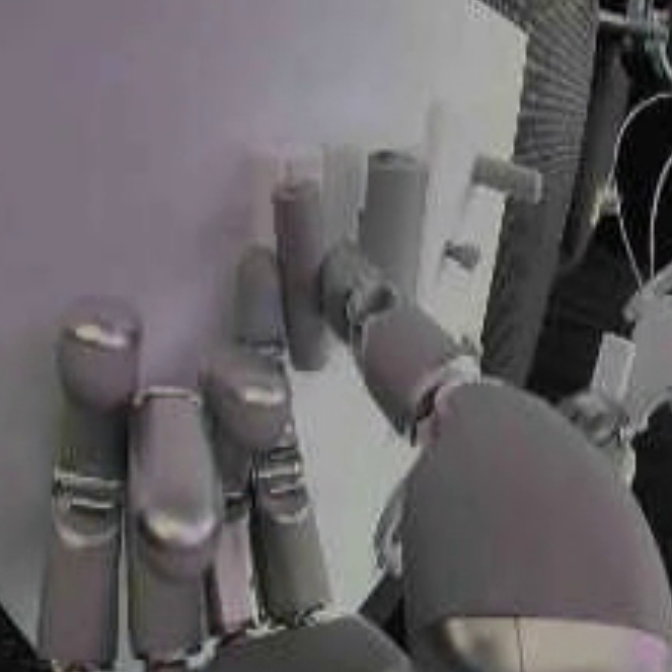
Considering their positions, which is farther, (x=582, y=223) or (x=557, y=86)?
(x=582, y=223)

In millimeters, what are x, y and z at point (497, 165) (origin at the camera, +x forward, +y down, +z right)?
(231, -85, 98)

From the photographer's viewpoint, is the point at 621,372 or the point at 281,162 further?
the point at 621,372

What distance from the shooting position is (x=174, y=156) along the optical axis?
0.105 metres

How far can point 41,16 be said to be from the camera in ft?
0.221

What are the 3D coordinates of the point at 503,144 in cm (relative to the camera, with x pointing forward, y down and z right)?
(29.3, -12.2, 13.0)

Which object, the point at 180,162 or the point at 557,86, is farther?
the point at 557,86

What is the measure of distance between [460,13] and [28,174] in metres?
0.216

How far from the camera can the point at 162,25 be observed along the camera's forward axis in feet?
0.297

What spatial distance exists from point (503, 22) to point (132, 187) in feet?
0.872

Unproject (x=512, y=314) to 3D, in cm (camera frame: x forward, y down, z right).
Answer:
(48.4, -2.4, 22.2)

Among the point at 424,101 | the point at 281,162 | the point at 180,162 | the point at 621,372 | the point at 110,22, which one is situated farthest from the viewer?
the point at 621,372

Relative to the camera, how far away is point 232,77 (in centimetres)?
11.1

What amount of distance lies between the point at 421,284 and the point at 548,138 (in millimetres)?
317

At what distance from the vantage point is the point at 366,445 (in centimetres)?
24.7

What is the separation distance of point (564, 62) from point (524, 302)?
255mm

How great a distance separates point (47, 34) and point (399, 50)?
0.142 m

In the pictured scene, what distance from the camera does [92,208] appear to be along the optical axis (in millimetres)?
91

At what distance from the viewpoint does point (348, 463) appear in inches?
9.27

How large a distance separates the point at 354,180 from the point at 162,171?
0.279 feet

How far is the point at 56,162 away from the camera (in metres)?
0.080

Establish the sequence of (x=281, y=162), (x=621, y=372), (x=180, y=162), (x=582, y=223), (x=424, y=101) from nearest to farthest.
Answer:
(x=180, y=162)
(x=281, y=162)
(x=424, y=101)
(x=621, y=372)
(x=582, y=223)

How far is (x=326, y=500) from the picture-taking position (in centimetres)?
22.6
